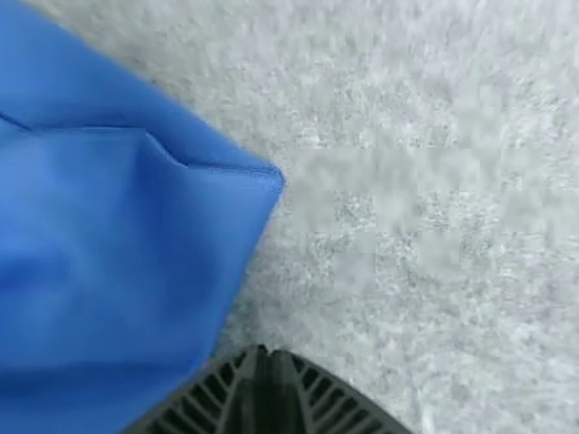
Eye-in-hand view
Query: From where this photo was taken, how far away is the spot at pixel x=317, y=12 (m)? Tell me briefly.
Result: Approximately 0.232 meters.
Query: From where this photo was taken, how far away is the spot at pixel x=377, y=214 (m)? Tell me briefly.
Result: Approximately 0.196 meters.
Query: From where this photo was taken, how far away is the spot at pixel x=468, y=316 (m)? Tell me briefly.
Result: Approximately 0.180 meters.
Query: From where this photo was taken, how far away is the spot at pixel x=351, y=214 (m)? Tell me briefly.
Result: Approximately 0.196 meters.
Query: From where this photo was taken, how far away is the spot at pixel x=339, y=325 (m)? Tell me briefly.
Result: Approximately 0.181 meters.
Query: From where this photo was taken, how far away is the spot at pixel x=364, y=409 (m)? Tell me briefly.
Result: Approximately 0.100 meters.
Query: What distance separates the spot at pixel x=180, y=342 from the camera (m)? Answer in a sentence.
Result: It's 0.149 meters away.
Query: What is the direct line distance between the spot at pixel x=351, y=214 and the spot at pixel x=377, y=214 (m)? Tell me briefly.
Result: Just about 0.009 meters.
